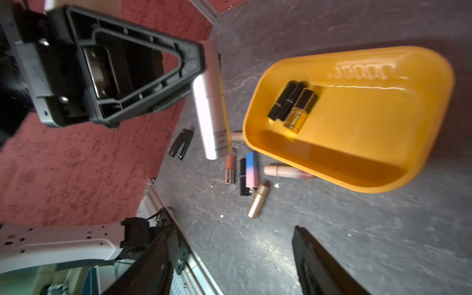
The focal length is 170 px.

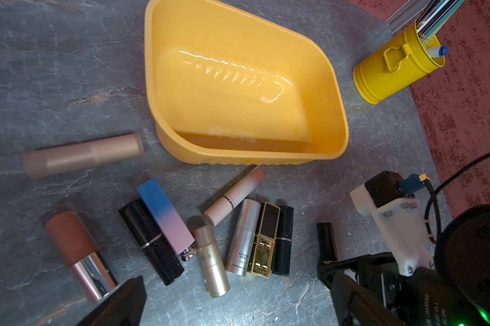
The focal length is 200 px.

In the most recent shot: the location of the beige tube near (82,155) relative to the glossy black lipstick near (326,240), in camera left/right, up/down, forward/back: 25.6 cm to the left, 10.2 cm up and 10.5 cm back
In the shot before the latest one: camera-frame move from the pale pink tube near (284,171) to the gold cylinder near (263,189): 3.4 cm to the left, 3.7 cm down and 2.2 cm forward
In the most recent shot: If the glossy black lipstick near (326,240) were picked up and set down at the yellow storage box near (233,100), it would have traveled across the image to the left.
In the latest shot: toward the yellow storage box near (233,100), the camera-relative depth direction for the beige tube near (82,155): farther
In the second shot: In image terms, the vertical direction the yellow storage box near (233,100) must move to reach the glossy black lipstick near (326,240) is down.
